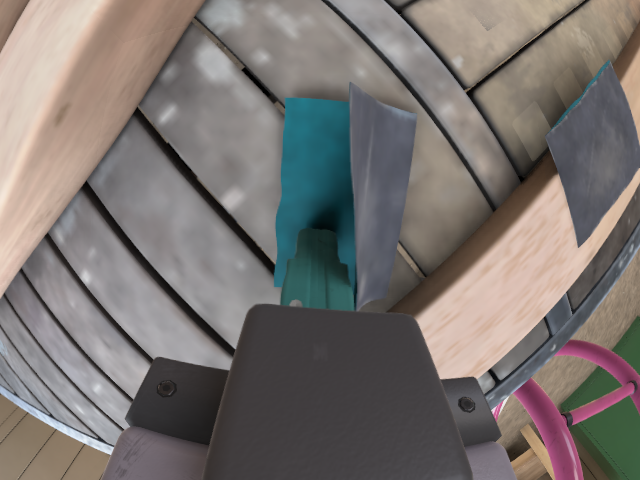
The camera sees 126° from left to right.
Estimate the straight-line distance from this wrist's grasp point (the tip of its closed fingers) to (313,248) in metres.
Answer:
0.027

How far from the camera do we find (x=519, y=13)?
0.133 metres

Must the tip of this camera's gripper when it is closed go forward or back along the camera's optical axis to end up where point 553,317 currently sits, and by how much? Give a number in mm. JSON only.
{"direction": "forward", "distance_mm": 24}

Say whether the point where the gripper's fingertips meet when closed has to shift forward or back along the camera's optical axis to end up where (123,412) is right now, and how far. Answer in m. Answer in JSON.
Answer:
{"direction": "forward", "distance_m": 0.040}

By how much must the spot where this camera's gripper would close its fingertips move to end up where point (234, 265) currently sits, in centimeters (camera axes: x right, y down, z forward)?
(-5.0, 1.4, 0.5)

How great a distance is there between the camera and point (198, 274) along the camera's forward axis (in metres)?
0.175

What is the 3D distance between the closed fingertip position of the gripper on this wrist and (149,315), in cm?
13.3

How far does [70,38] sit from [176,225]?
4.93 inches

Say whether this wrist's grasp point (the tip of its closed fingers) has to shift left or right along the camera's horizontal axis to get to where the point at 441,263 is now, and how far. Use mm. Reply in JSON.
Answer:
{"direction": "right", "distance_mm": 80}

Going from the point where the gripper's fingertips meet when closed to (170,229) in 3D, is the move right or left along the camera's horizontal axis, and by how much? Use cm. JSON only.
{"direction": "left", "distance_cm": 9.2}

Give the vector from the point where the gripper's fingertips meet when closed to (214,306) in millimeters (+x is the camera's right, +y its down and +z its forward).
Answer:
(-67, 43, 12)

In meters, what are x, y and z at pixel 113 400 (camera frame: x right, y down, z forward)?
(-0.203, 0.158, 0.205)

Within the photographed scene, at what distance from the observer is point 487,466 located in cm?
3.8

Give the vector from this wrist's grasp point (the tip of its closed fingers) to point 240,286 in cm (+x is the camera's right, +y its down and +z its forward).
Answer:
(-4.8, 2.8, 0.8)

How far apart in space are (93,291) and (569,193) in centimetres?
34.6

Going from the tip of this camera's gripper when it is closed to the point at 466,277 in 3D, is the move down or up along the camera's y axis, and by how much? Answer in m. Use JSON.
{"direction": "down", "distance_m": 0.020}

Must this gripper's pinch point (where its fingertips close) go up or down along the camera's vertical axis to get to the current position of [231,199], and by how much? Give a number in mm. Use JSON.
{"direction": "up", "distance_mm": 25}

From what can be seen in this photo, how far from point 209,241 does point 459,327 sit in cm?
16.1

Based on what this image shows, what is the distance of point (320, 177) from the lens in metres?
0.159

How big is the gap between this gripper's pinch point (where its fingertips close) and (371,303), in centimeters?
5.5
